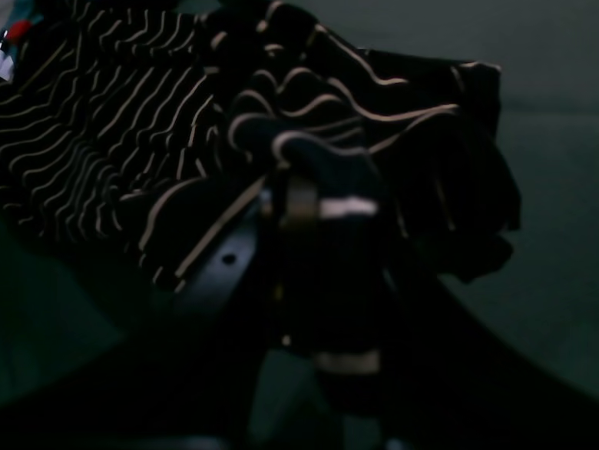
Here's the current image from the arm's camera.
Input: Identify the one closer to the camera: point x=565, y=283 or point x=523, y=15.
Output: point x=565, y=283
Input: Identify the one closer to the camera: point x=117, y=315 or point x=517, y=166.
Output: point x=517, y=166
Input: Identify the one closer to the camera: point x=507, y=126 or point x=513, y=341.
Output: point x=513, y=341
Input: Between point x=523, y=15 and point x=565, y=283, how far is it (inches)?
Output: about 8.0 inches
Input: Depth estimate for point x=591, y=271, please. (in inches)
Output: about 8.9 inches
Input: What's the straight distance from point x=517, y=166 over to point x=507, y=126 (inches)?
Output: about 1.2 inches
